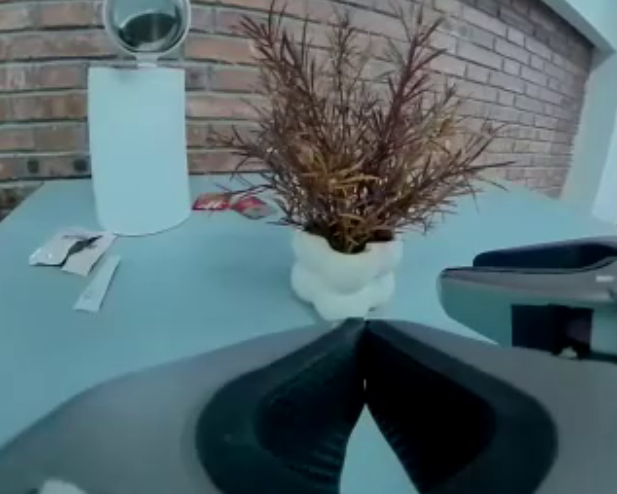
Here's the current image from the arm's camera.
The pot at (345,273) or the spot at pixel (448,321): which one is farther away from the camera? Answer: I'd go with the spot at pixel (448,321).
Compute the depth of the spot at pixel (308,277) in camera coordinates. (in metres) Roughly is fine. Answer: The spot at pixel (308,277) sits about 0.27m away.
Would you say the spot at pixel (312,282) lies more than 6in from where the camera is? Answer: yep
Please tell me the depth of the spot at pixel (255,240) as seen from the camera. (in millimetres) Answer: 404mm from the camera.
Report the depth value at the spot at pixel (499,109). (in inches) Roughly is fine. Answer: The spot at pixel (499,109) sits about 32in away.
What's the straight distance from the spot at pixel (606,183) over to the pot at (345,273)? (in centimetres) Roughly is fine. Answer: It comes to 178cm.
